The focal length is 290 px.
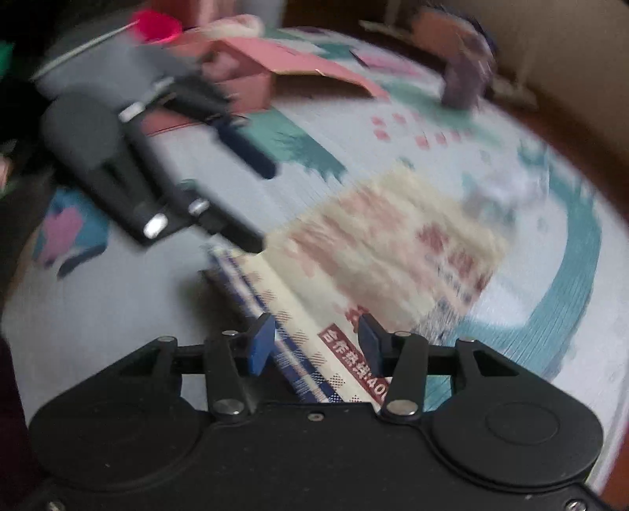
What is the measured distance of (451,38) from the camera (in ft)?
2.459

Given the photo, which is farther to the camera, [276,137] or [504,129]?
[504,129]

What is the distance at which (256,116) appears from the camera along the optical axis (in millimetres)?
385

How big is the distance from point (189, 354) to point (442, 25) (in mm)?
1198

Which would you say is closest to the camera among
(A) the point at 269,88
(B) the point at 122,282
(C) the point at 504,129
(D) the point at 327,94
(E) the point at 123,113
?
(E) the point at 123,113

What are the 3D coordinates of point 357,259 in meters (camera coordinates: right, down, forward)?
(0.034, 0.004, 0.230)

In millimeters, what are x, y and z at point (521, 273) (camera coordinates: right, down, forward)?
(227, 21, 263)

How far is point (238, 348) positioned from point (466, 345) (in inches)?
2.89

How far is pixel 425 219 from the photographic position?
0.267 m

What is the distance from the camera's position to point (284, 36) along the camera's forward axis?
2.775 ft

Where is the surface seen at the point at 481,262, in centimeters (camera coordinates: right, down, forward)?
(16.7, 0.8, 25.7)

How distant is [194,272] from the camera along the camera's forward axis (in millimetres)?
216

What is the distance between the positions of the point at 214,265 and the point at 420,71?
2.926ft

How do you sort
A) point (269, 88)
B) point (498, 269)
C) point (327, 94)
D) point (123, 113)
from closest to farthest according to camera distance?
point (123, 113)
point (498, 269)
point (269, 88)
point (327, 94)

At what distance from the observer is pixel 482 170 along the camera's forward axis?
0.394m

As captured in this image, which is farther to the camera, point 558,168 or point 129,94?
point 558,168

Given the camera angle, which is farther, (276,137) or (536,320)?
(276,137)

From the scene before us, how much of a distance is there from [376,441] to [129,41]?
0.203 meters

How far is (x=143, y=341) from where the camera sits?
174 mm

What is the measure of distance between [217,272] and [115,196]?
119 mm

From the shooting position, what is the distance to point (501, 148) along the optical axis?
476 mm

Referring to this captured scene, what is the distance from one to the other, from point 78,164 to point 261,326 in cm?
10.4

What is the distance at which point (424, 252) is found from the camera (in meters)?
0.244
